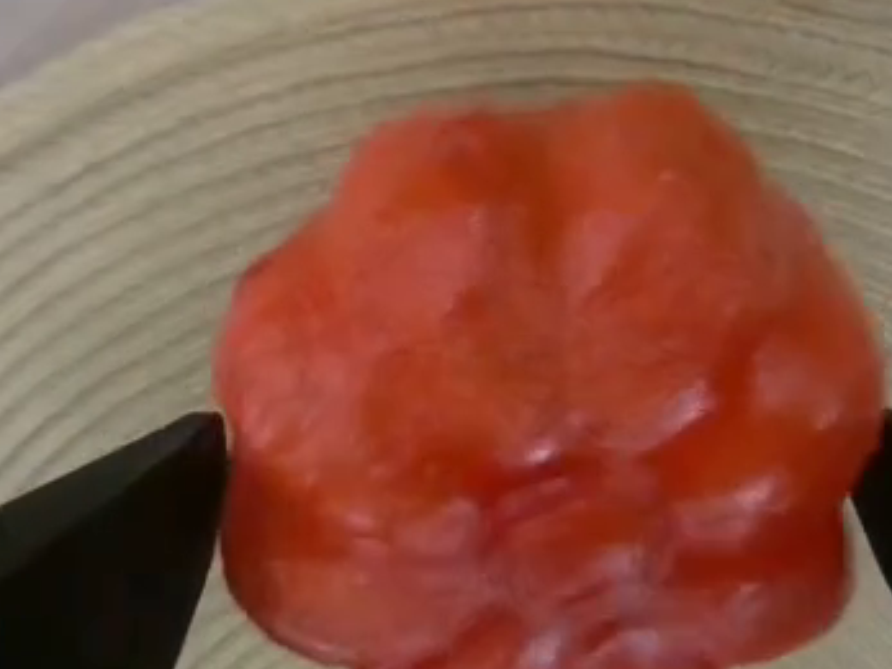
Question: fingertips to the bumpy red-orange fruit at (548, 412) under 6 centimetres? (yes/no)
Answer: yes

